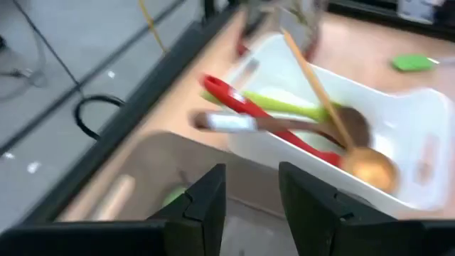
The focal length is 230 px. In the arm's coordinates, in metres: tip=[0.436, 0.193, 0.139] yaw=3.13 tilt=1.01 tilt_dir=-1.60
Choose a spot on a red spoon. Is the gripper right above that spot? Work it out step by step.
Red spoon: at (226, 94)
Where the gripper would land: (237, 239)
Gap right in the image ≈ -0.012 m
Gap up in the image ≈ 0.084 m
Image right, in the arm's axes = (cos(yaw), sin(yaw)) = (cos(3.13), sin(3.13)) = (-1.000, 0.012)
Image up, in the arm's axes = (-sin(yaw), cos(yaw)) = (-0.012, -1.000)
Move = gap right × image right + gap up × image up = -0.012 × (-1.000, 0.012) + 0.084 × (-0.012, -1.000) = (0.011, -0.084) m
Target = tip + move = (0.436, 0.193) + (0.011, -0.084) = (0.447, 0.109) m
Distance to move = √(0.011² + (-0.084)²) = 0.085 m
Lined up (within 0.02 m)? 0.085 ≥ 0.02, so no
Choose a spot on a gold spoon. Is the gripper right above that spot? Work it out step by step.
Gold spoon: at (365, 163)
Where the gripper would land: (237, 239)
Gap right in the image ≈ 0.129 m
Gap up in the image ≈ 0.064 m
Image right, in the arm's axes = (cos(yaw), sin(yaw)) = (cos(3.13), sin(3.13)) = (-1.000, 0.012)
Image up, in the arm's axes = (-sin(yaw), cos(yaw)) = (-0.012, -1.000)
Move = gap right × image right + gap up × image up = 0.129 × (-1.000, 0.012) + 0.064 × (-0.012, -1.000) = (-0.130, -0.062) m
Target = tip + move = (0.436, 0.193) + (-0.130, -0.062) = (0.306, 0.131) m
Distance to move = √((-0.130)² + (-0.062)²) = 0.144 m
Lined up (within 0.02 m)? 0.144 ≥ 0.02, so no
